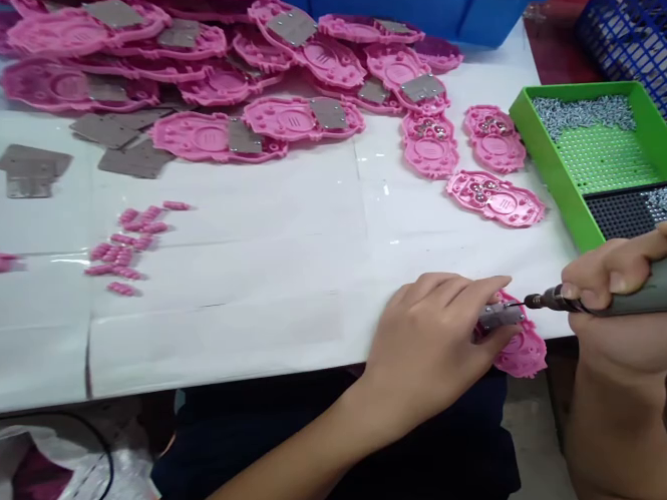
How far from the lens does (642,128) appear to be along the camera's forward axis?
0.276m

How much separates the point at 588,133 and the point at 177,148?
38.0cm

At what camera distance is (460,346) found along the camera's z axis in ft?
0.590

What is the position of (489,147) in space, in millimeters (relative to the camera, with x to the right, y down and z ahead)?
(149, -132, 290)

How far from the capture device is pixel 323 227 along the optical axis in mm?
276

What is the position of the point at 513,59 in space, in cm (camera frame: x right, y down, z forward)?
(19.7, -28.0, 33.3)

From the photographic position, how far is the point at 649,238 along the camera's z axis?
0.110 metres

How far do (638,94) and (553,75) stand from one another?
0.095 meters

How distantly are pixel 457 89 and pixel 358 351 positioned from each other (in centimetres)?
34.8

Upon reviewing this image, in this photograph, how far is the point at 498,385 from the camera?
377 mm

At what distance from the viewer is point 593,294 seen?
0.420 ft

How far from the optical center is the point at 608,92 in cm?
28.1

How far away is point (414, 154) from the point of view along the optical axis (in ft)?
0.943

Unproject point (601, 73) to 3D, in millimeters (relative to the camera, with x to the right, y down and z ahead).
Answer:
(306, -273, 320)

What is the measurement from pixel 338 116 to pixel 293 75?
0.068 meters

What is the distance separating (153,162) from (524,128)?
32.3cm

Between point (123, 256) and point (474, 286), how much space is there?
247 mm

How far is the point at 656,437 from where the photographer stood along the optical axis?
0.155 meters
